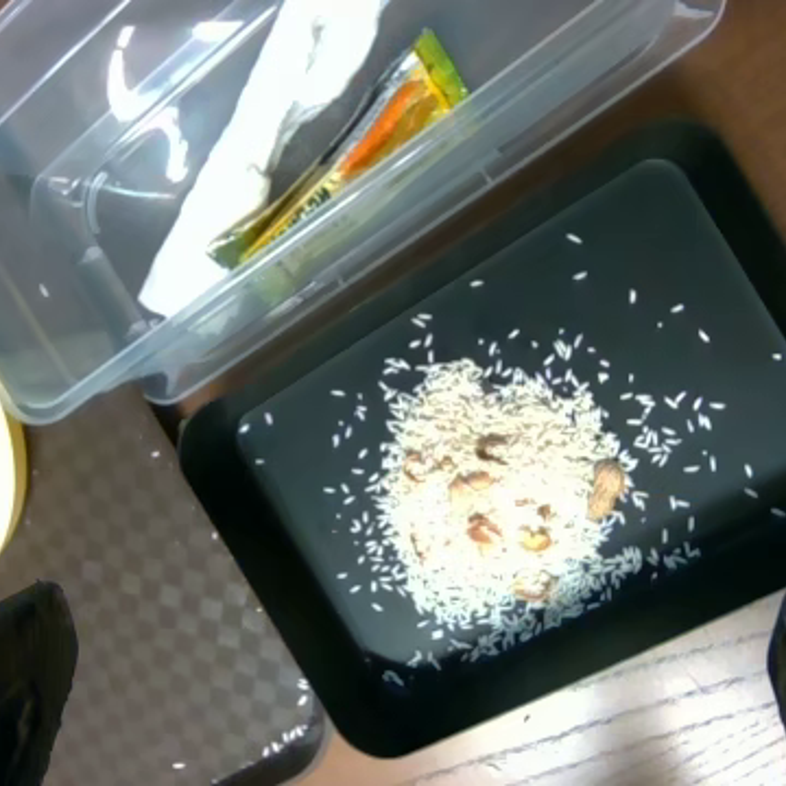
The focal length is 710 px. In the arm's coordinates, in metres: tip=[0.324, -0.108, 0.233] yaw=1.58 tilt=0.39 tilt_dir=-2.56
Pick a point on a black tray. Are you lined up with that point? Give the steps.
Black tray: pixel (649, 221)
Going straight down, the gripper lands at: (530, 415)
Gap right in the image ~ 0.050 m
Gap up in the image ~ 0.088 m
Image right, in the arm's axes = (cos(yaw), sin(yaw)) = (cos(1.58), sin(1.58)) = (-0.009, 1.000)
Image up, in the arm's axes = (-sin(yaw), cos(yaw)) = (-1.000, -0.009)
Move = gap right * image right + gap up * image up = 0.050 * (-0.009, 1.000) + 0.088 * (-1.000, -0.009) = (-0.088, 0.049) m
Goal = tip + move = (0.324, -0.108) + (-0.088, 0.049) = (0.236, -0.059) m
Length of the move = sqrt((-0.088)**2 + 0.049**2) = 0.101 m
Lined up (within 0.02 m)? 0.101 >= 0.02, so no
